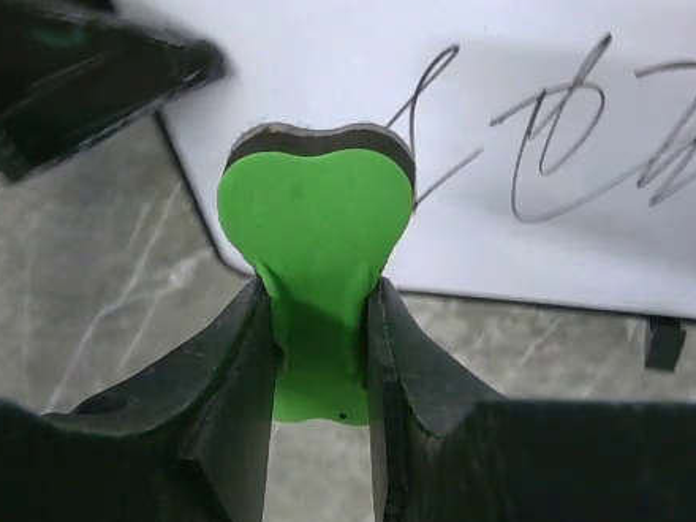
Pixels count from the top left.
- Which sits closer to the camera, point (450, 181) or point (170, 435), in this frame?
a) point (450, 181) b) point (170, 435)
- b
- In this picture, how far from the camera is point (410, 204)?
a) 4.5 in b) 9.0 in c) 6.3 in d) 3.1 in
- a
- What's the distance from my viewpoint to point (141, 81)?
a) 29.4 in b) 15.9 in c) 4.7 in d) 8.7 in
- d
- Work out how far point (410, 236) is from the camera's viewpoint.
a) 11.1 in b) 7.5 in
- a
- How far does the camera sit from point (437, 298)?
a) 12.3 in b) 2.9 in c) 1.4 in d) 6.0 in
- a
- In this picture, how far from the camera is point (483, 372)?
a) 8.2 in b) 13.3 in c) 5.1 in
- b
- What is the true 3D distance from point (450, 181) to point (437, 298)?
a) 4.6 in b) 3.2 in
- b
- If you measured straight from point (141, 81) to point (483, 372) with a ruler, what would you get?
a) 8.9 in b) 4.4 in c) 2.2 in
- a
